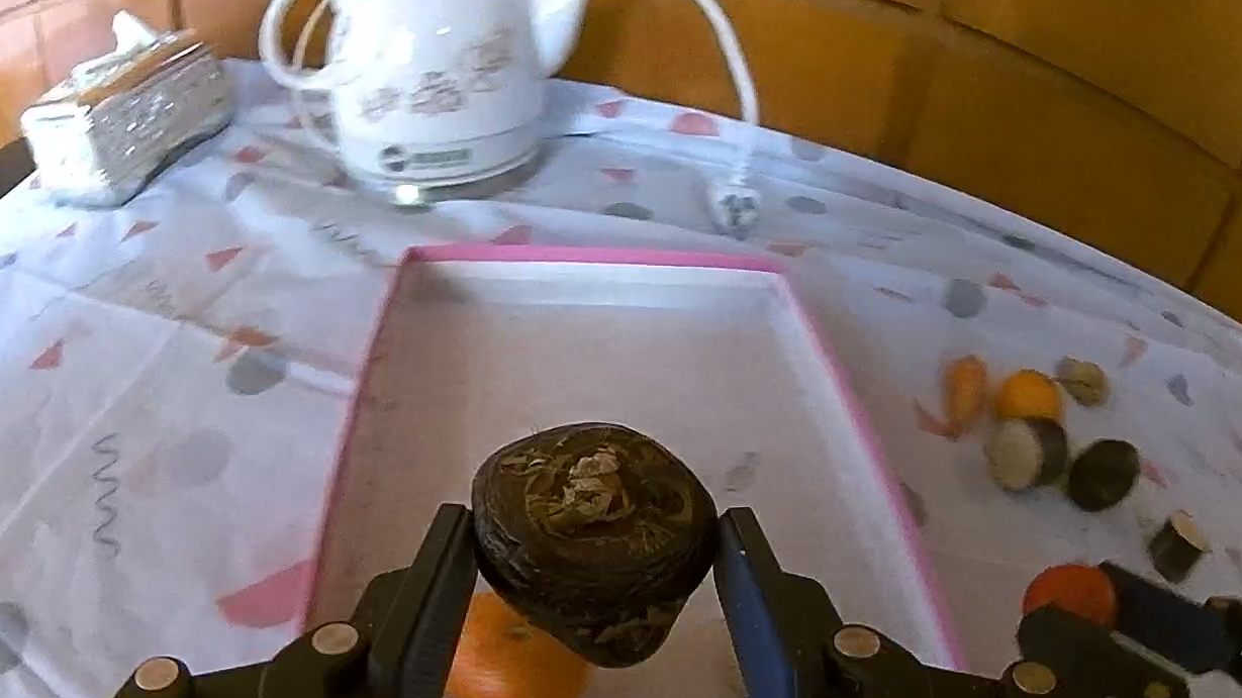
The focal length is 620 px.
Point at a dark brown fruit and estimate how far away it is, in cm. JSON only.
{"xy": [595, 528], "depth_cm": 10.2}
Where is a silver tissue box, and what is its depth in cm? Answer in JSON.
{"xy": [129, 109], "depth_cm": 35.2}
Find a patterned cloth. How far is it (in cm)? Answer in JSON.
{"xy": [73, 437], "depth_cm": 21.0}
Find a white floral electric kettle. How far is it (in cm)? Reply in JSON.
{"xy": [444, 45], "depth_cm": 32.3}
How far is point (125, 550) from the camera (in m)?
0.18
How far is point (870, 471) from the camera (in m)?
0.21
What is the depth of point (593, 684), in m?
0.17
